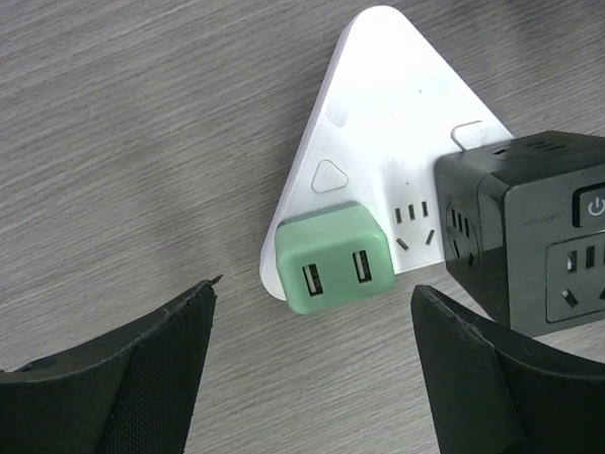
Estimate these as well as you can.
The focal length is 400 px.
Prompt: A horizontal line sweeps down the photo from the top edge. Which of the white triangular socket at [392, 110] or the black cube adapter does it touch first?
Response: the white triangular socket

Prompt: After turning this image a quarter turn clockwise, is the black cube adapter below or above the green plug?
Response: below

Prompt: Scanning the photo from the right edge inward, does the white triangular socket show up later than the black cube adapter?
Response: yes

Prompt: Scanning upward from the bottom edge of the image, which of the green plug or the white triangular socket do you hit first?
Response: the green plug

